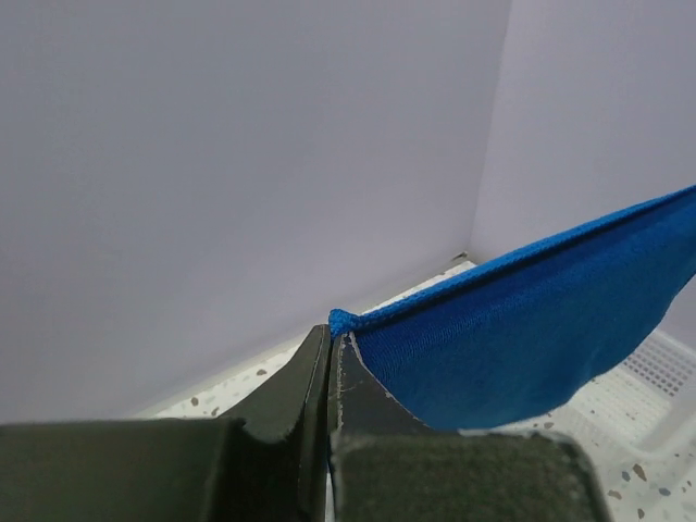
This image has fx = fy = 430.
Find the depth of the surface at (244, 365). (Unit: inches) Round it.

approximately 33 in

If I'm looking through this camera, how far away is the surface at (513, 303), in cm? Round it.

approximately 18 cm

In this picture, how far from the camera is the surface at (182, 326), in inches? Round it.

approximately 29 in

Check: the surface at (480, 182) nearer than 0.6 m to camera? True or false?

false

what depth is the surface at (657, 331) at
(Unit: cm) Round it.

approximately 74 cm

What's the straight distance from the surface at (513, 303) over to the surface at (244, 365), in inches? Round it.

approximately 29 in

